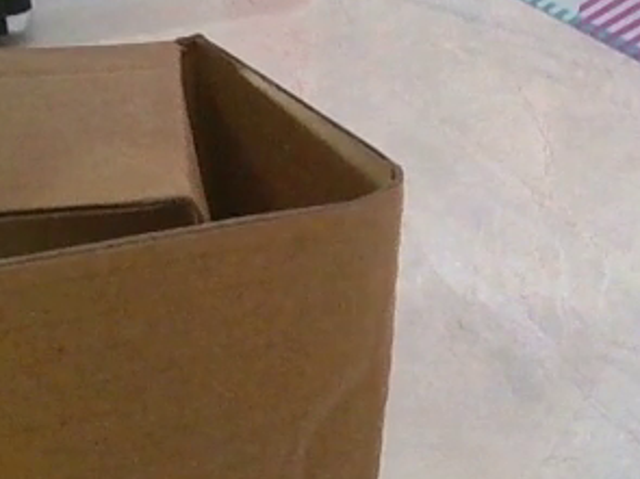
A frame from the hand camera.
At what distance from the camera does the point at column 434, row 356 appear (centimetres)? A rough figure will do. 29
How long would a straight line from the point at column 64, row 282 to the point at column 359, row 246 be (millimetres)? 26
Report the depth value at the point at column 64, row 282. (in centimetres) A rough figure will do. 7
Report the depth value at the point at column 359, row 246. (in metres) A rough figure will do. 0.08
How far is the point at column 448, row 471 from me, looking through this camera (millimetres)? 247
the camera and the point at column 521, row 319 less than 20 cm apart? Nope
